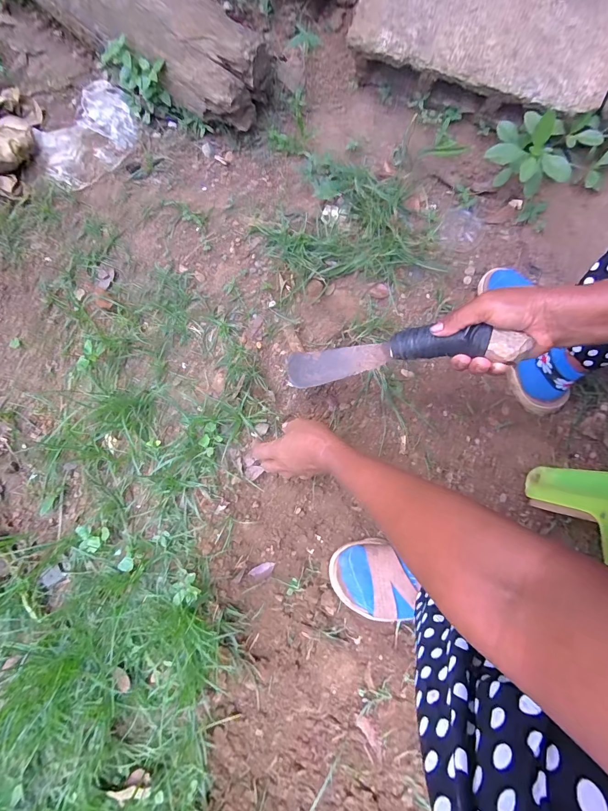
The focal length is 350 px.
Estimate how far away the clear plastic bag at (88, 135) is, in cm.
69.0
